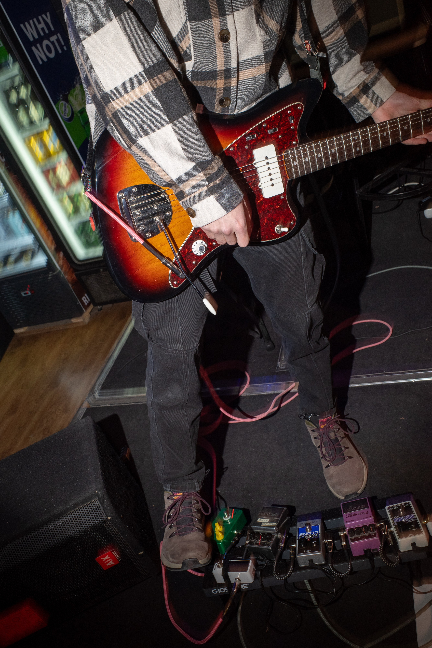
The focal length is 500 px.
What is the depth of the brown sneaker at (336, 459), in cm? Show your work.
Opposite edges: (324, 412), (355, 496)
Physical span parallel to the image plane ≈ 26.0 cm
Span in pixels = sqrt((355 - 324)^2 + (496 - 412)^2) = 90 px
Distance from the camera = focal length * physical span / span in pixels = 500 * 26.0 / 90 = 144.4 cm
